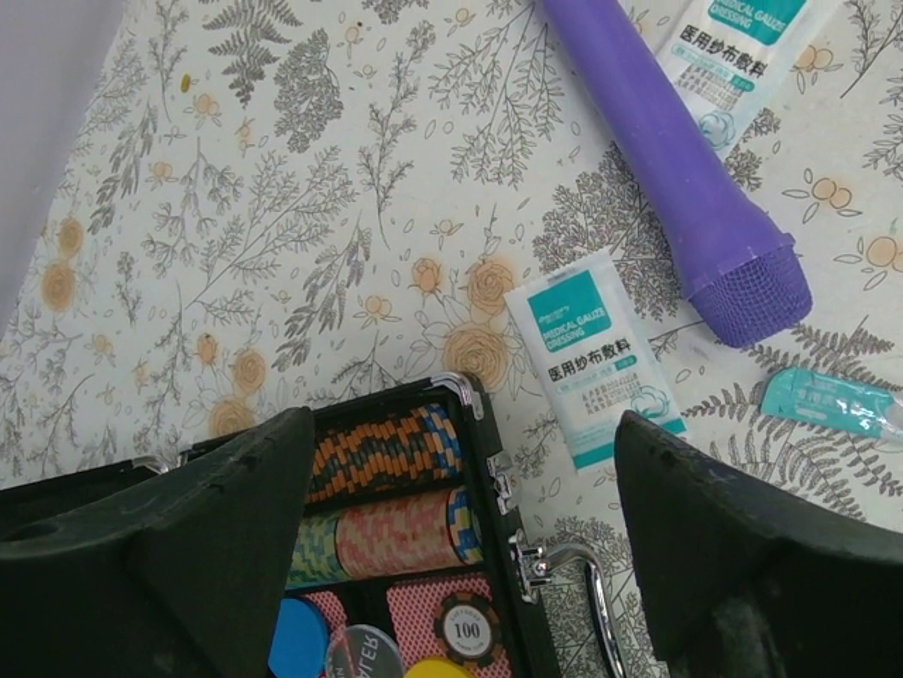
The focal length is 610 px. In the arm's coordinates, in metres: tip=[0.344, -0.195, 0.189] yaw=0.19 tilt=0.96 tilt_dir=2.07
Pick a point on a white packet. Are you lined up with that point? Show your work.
White packet: pixel (600, 373)
Where the gripper would land if lowered straight down: (597, 390)
Error right in the picture ~ 0.002 m
Error up in the picture ~ 0.009 m
Picture right, in the arm's axes = (cos(yaw), sin(yaw)) = (cos(0.19), sin(0.19)) = (0.982, 0.189)
Picture up, in the arm's axes = (-sin(yaw), cos(yaw)) = (-0.189, 0.982)
Move = error right * picture right + error up * picture up = 0.002 * (0.982, 0.189) + 0.009 * (-0.189, 0.982) = (0.000, 0.009) m
Target = tip + move = (0.344, -0.195) + (0.000, 0.009) = (0.344, -0.186) m
Distance to move = sqrt(0.000**2 + 0.009**2) = 0.009 m
Lined up (within 0.02 m)? 0.009 < 0.02, so yes
